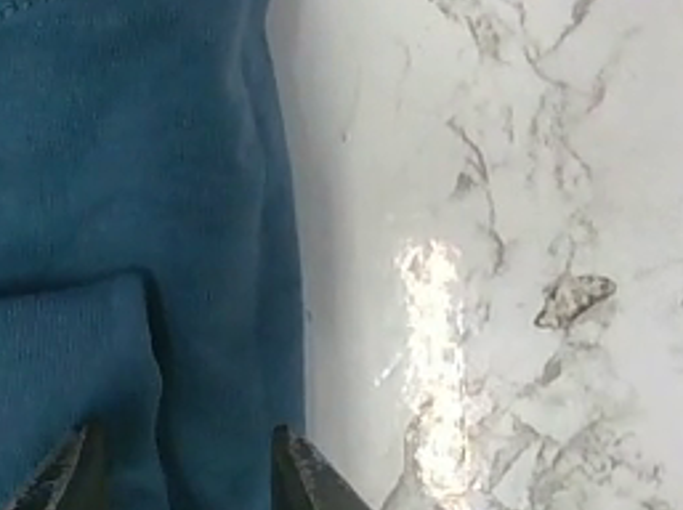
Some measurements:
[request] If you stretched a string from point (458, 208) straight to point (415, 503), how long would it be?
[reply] 48 millimeters
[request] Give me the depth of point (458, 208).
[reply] 168 millimeters
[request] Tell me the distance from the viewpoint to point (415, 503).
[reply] 172 millimeters
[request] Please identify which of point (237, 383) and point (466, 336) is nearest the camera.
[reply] Point (237, 383)
